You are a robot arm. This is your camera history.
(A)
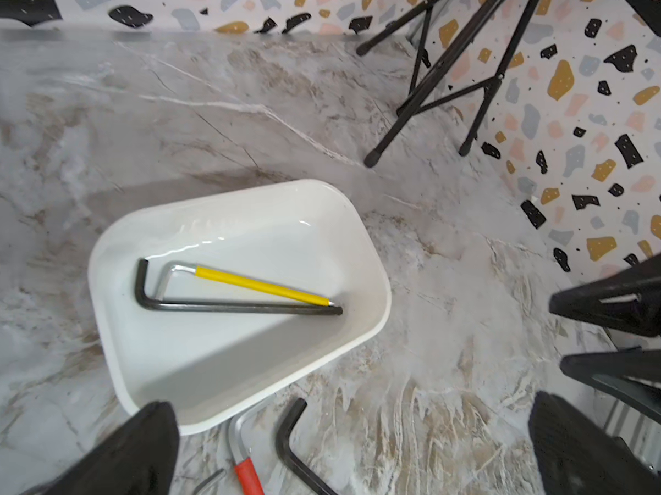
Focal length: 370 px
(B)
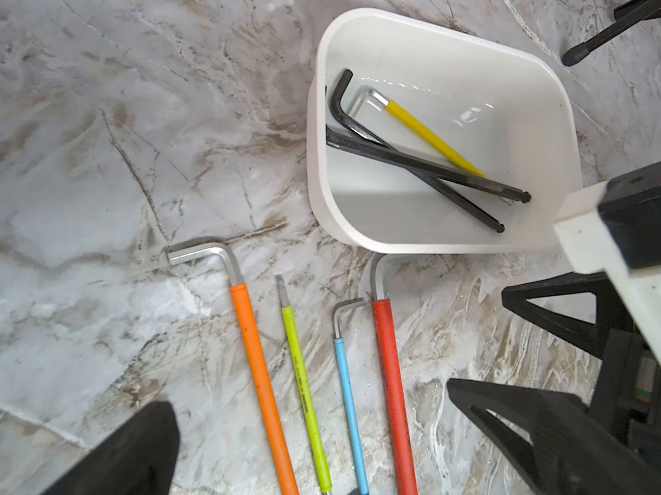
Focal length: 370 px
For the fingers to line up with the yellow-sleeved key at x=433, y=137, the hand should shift 7 cm to the right.
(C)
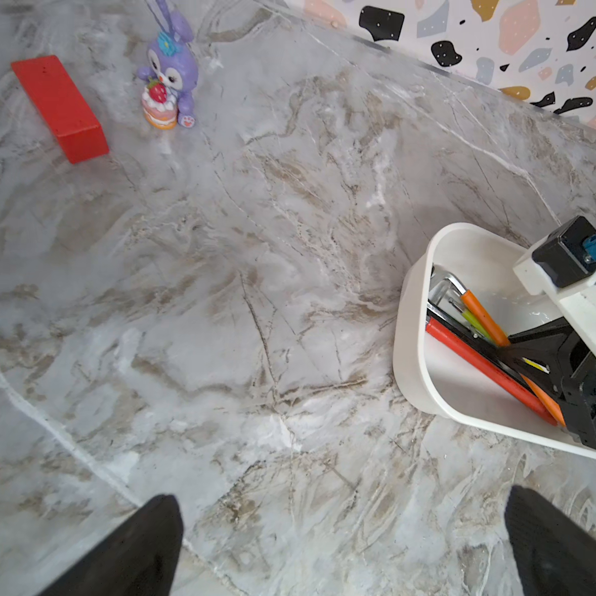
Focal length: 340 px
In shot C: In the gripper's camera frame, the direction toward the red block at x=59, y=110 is up.
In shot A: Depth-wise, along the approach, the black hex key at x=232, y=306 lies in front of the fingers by 21 cm.
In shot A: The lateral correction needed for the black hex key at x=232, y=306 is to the left.
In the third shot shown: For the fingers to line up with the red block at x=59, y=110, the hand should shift 19 cm to the left.
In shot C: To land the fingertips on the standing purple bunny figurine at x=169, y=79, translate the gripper 13 cm to the left, 12 cm up and 24 cm forward.
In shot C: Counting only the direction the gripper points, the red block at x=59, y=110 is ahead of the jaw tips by 21 cm.
